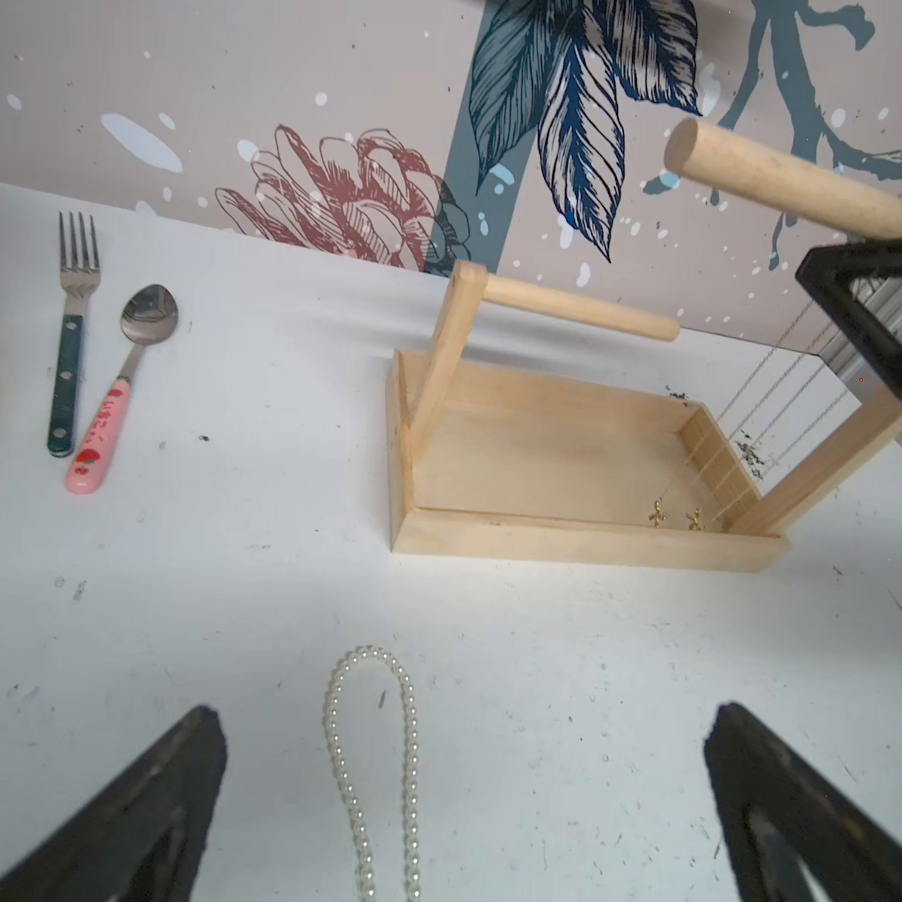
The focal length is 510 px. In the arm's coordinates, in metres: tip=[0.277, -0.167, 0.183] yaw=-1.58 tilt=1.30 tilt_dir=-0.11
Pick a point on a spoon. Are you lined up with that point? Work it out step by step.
Spoon: pixel (147, 317)
Where the gripper would land if lowered vertically: (329, 885)
Offset right in the picture ≈ -0.188 m
Offset up in the picture ≈ 0.291 m
Picture right, in the arm's axes = (cos(yaw), sin(yaw)) = (cos(-1.58), sin(-1.58)) = (-0.009, -1.000)
Picture up, in the arm's axes = (-sin(yaw), cos(yaw)) = (1.000, -0.009)
Move = offset right × picture right + offset up × picture up = -0.188 × (-0.009, -1.000) + 0.291 × (1.000, -0.009) = (0.293, 0.185) m
New position = tip + move = (0.277, -0.167) + (0.293, 0.185) = (0.570, 0.018) m
Length of the move = √(0.293² + 0.185²) = 0.347 m
Lined up (within 0.02 m)? 0.347 ≥ 0.02, so no
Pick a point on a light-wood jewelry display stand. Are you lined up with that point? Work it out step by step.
Light-wood jewelry display stand: pixel (534, 461)
Where the gripper would land if lowered vertically: (329, 885)
Offset right in the picture ≈ 0.117 m
Offset up in the picture ≈ 0.254 m
Picture right, in the arm's axes = (cos(yaw), sin(yaw)) = (cos(-1.58), sin(-1.58)) = (-0.009, -1.000)
Picture up, in the arm's axes = (-sin(yaw), cos(yaw)) = (1.000, -0.009)
Move = offset right × picture right + offset up × picture up = 0.117 × (-0.009, -1.000) + 0.254 × (1.000, -0.009) = (0.253, -0.119) m
New position = tip + move = (0.277, -0.167) + (0.253, -0.119) = (0.530, -0.286) m
Length of the move = √(0.253² + (-0.119)²) = 0.280 m
Lined up (within 0.02 m)? 0.280 ≥ 0.02, so no
